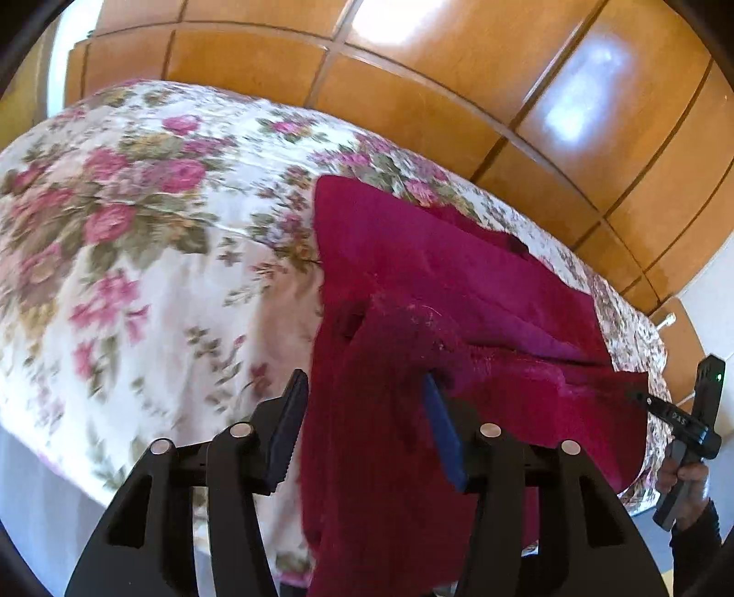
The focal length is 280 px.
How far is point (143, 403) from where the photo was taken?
0.099 meters

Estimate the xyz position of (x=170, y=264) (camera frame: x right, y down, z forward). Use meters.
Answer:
(-0.122, -0.026, 0.144)

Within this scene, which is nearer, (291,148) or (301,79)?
(291,148)

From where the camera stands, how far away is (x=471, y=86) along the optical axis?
0.394m

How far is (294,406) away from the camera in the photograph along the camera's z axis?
0.304 ft

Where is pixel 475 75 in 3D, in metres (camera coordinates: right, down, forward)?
(0.205, -0.440, 0.373)

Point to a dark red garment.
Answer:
(440, 294)

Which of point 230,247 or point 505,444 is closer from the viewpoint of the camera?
point 505,444

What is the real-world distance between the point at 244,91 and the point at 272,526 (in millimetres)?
667

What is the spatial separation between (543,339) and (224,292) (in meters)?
0.253

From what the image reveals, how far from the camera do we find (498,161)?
51.1 centimetres

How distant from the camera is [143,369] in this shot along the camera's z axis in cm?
10.6

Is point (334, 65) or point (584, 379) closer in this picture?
point (584, 379)

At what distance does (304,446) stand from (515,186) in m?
0.665

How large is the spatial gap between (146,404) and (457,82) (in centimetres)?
62.3

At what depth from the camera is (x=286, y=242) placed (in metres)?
0.200

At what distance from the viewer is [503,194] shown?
1.880ft

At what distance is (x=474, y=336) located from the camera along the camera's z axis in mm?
204

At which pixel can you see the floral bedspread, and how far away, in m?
(137, 229), 0.146 m
